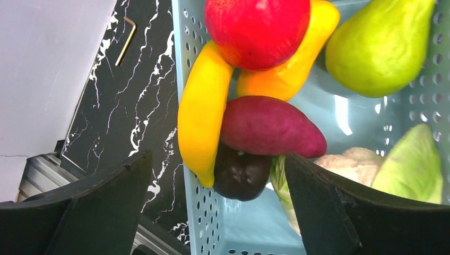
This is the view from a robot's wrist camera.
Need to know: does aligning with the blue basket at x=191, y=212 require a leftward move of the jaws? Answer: Yes.
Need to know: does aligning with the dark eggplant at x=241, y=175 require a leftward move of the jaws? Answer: No.
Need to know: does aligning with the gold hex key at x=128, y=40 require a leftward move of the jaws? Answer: Yes.
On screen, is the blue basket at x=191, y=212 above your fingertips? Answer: No.
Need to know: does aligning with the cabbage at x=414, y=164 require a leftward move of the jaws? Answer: No.
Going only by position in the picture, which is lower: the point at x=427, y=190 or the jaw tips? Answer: The point at x=427, y=190.
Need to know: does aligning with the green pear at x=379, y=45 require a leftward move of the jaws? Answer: No.
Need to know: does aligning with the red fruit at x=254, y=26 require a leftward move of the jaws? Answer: No.
